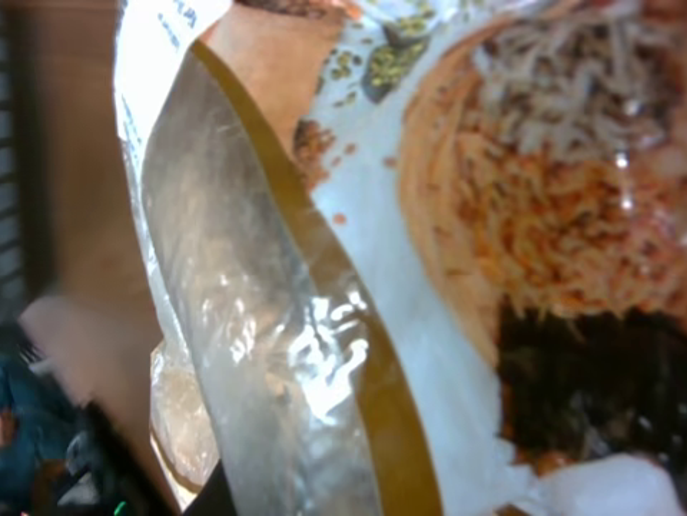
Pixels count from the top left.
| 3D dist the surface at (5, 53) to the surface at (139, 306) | 29.2 centimeters |
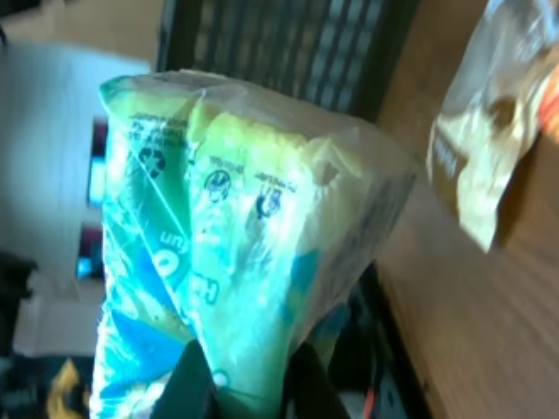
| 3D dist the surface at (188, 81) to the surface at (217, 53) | 50.4 centimeters |
